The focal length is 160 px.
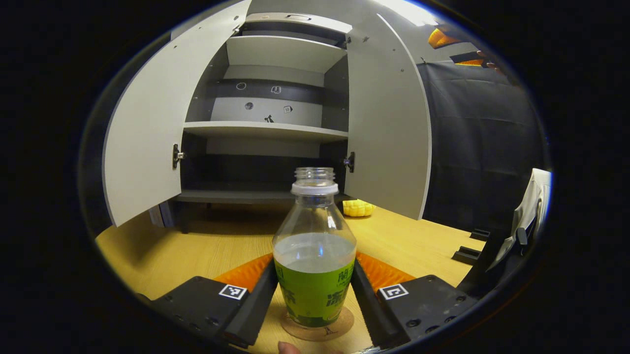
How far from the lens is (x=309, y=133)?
1.371ft

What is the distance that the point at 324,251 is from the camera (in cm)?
9.0

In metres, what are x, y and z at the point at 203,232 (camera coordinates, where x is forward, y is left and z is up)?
(0.341, 0.314, -0.171)

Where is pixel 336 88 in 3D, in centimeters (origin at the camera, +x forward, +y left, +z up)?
(53.1, -9.0, 41.4)

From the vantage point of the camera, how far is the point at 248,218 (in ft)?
1.606

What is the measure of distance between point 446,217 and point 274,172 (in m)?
1.313

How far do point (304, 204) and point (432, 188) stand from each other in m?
1.290

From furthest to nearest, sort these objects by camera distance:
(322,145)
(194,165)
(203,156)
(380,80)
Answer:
1. (322,145)
2. (203,156)
3. (194,165)
4. (380,80)

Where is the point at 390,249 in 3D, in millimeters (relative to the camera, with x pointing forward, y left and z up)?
(333, -194, -204)

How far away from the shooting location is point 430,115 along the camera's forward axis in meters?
0.944

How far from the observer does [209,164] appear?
515 millimetres

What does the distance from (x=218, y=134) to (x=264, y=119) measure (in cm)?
24.6

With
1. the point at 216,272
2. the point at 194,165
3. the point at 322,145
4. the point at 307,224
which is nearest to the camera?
the point at 307,224

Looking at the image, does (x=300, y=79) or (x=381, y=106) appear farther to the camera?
(x=300, y=79)

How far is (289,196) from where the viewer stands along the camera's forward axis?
1.295 ft

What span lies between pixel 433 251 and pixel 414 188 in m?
0.255

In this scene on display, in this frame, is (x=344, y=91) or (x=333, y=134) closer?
(x=333, y=134)

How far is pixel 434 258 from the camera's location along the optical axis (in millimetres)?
259

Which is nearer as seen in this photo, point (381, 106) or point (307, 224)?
point (307, 224)

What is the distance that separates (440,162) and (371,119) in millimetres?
1061

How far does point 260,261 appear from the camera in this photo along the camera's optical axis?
11.1 centimetres

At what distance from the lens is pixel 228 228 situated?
0.399 metres

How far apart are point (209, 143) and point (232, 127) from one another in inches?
10.55
